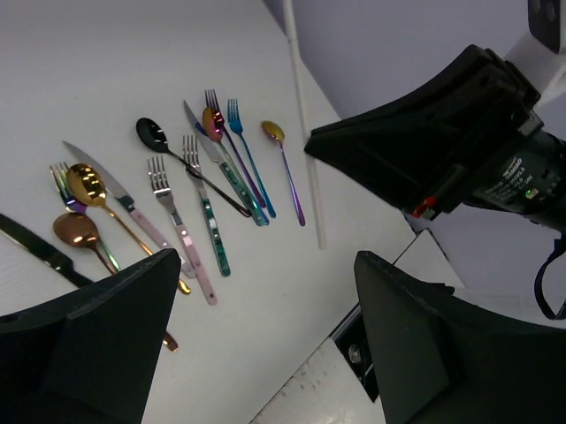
which is nearer, the black knife at pixel (x=35, y=248) or the point at (x=389, y=13)

The black knife at pixel (x=35, y=248).

How far away from the viewer does the point at (x=312, y=88) sit in centimetres?

Approx. 74.5 cm.

depth from camera for the point at (x=72, y=221)
[centimetres]

Approx. 39.3 cm.

For this image, is the camera closer to the point at (x=72, y=28) or not, when compared with the point at (x=276, y=79)? Write 1 for yes and 0 for no.

1

what's the gap in depth from the point at (x=508, y=139) to the point at (x=323, y=229)
[centimetres]

Approx. 42.4 cm.

